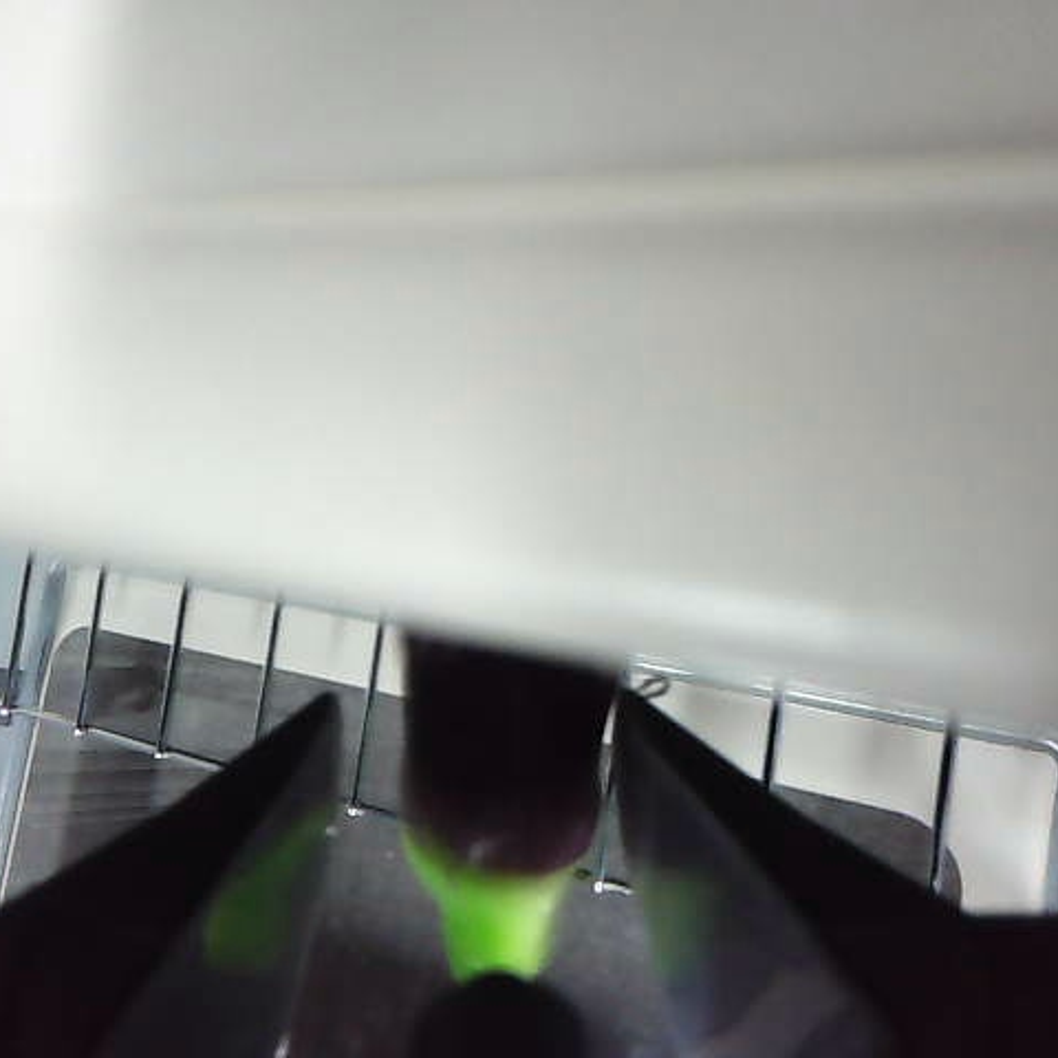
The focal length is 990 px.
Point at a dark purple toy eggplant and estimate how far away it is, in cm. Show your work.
Location: (501, 761)
Endpoints: (466, 978), (512, 653)
Span in the image = sqrt((512 - 466)^2 + (978 - 653)^2) = 328 px
Actual span: about 4.8 cm
Distance from the camera = focal length * actual span / span in the image = 990 * 4.8 / 328 = 14.5 cm
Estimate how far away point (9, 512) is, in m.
0.089
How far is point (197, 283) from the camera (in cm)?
7.7
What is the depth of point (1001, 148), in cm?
8.4
